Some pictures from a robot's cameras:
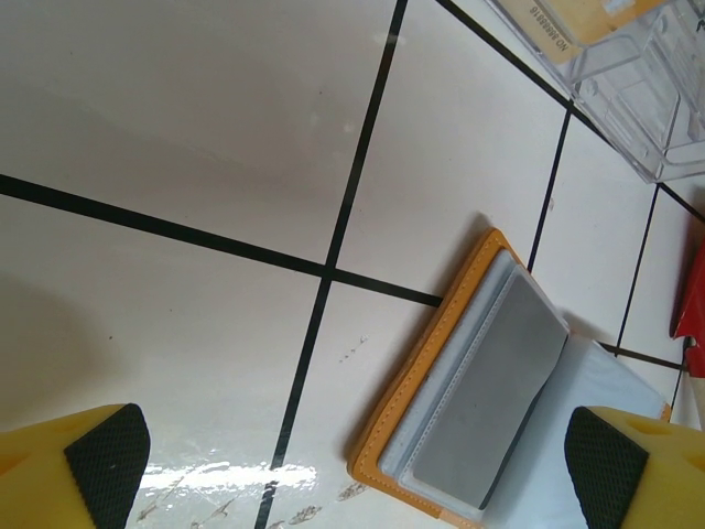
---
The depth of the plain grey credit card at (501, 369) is 174 mm.
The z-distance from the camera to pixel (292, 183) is 126 mm.
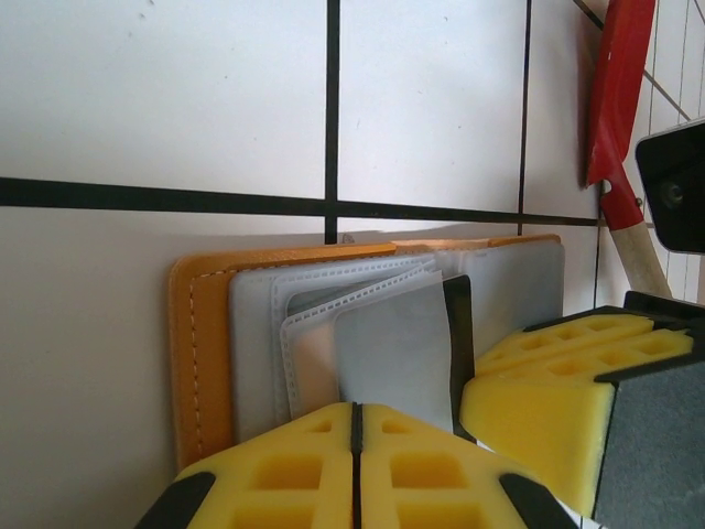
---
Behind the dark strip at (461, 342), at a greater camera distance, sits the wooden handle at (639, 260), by 105 mm.
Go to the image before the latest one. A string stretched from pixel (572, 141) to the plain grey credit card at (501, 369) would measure 109 mm.
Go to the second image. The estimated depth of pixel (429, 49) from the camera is 123 mm.
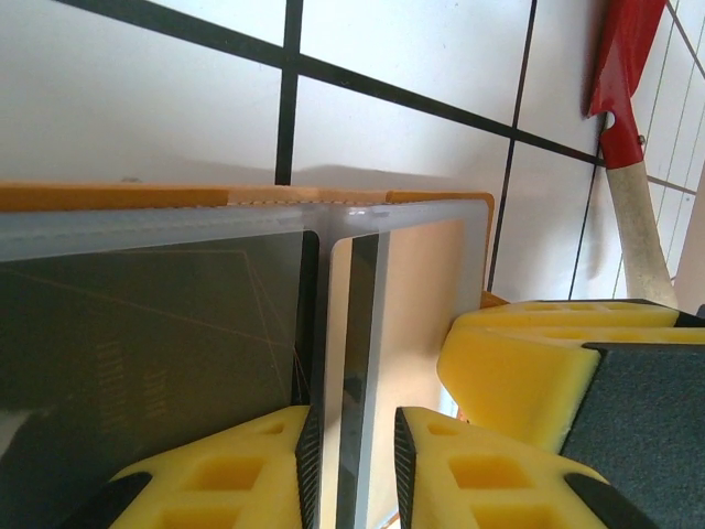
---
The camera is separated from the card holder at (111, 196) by 63 mm.
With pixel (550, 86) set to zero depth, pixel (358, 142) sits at -66 mm.
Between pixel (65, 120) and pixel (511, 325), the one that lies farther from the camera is pixel (511, 325).
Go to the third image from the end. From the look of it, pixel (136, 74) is 101 mm from the camera.
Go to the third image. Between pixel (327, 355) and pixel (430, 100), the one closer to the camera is pixel (327, 355).
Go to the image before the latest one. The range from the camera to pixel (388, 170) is 115 mm.
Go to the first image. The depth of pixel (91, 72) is 96 mm.
